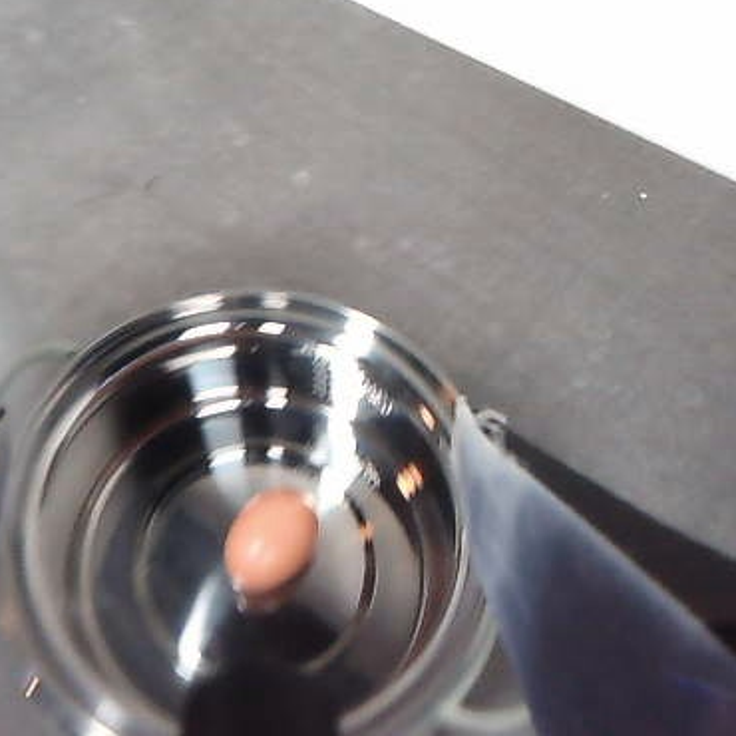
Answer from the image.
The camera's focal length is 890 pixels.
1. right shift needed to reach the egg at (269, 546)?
yes
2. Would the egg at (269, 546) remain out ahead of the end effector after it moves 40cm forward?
no
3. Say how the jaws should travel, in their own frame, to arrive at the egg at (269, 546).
right 1.1cm, then down 22.4cm, then forward 24.9cm
